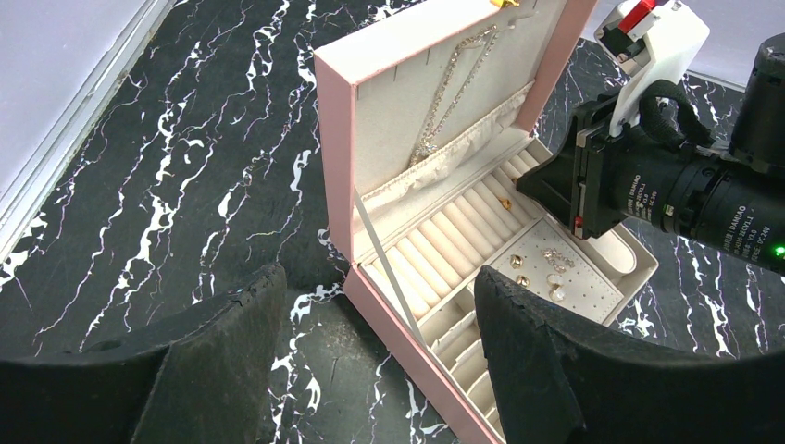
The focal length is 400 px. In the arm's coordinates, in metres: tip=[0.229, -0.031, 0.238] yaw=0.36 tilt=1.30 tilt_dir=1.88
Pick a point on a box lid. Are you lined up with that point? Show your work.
Box lid: at (382, 67)
Where the gripper would land if it went straight down: (331, 347)
Offset right in the image: about -0.002 m
Offset up in the image: about 0.088 m
Image right, in the arm's axes = (cos(yaw), sin(yaw)) = (cos(0.36), sin(0.36)) = (0.936, 0.352)
Image up, in the arm's axes = (-sin(yaw), cos(yaw)) = (-0.352, 0.936)
Move = offset right * image right + offset up * image up = -0.002 * (0.936, 0.352) + 0.088 * (-0.352, 0.936) = (-0.033, 0.082) m
Goal = tip + move = (0.229, -0.031) + (-0.033, 0.082) = (0.196, 0.051) m
Length of the move = sqrt((-0.033)^2 + 0.082^2) = 0.088 m
Lined up (within 0.02 m)? 0.088 >= 0.02, so no
